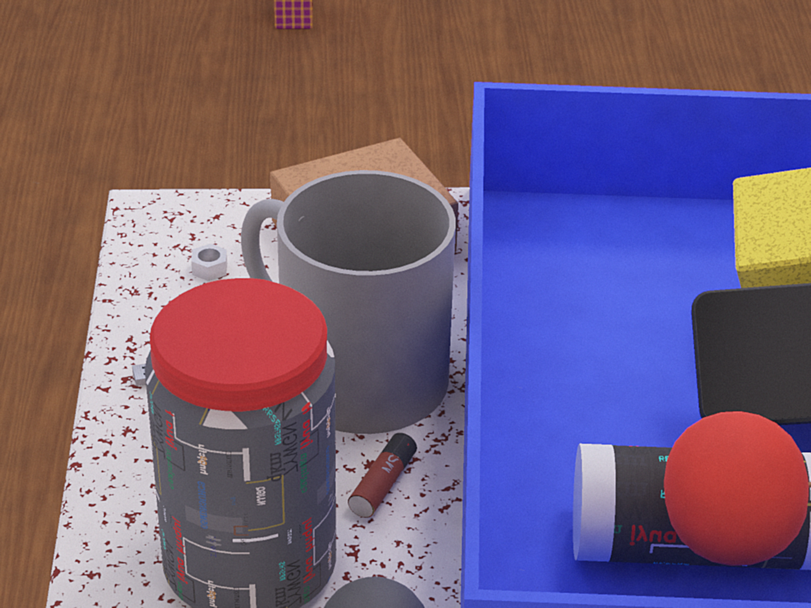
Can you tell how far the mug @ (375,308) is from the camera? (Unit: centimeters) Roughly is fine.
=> About 90 centimetres.
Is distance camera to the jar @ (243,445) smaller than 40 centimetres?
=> No.
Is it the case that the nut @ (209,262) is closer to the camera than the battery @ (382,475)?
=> No.
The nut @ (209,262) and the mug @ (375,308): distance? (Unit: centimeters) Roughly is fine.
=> About 17 centimetres.
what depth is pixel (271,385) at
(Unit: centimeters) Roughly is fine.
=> About 76 centimetres.
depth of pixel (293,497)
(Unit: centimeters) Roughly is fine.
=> About 80 centimetres.
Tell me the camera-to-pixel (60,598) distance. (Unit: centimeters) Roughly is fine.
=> About 86 centimetres.
